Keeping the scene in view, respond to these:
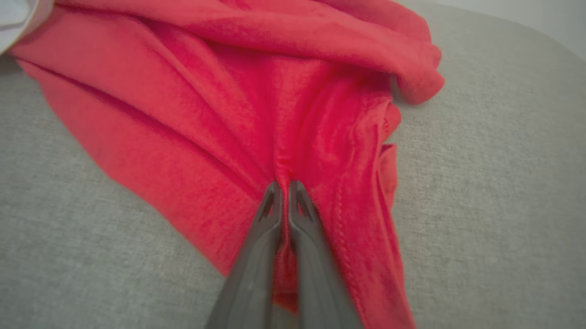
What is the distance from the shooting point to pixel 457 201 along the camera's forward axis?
104 millimetres

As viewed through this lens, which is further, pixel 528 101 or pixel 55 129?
pixel 528 101

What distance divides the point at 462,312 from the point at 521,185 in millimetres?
74

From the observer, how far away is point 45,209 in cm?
8.9

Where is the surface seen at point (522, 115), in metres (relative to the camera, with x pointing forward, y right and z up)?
(0.127, 0.137, 0.040)

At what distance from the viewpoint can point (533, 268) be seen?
0.303ft

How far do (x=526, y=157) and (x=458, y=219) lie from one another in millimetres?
60

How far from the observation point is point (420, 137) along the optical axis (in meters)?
0.12

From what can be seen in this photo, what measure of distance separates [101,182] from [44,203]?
2.4 cm

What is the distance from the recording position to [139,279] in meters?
0.08

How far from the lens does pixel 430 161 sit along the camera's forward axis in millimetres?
112

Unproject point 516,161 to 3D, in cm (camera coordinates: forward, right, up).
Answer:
(11.4, 11.9, 1.1)

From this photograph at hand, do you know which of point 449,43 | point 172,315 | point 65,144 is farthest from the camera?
point 449,43

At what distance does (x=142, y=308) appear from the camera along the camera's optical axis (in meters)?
0.08

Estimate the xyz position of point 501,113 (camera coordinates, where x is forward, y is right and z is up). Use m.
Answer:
(0.127, 0.123, 0.041)

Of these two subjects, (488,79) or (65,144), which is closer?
(65,144)

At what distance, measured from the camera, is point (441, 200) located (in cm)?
10.3

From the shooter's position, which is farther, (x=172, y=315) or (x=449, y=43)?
(x=449, y=43)

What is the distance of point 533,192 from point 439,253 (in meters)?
0.07

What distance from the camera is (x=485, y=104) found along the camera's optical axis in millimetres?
130

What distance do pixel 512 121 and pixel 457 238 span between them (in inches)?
3.41

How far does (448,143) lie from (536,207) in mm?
51

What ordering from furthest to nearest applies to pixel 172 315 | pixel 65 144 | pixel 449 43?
pixel 449 43 → pixel 65 144 → pixel 172 315
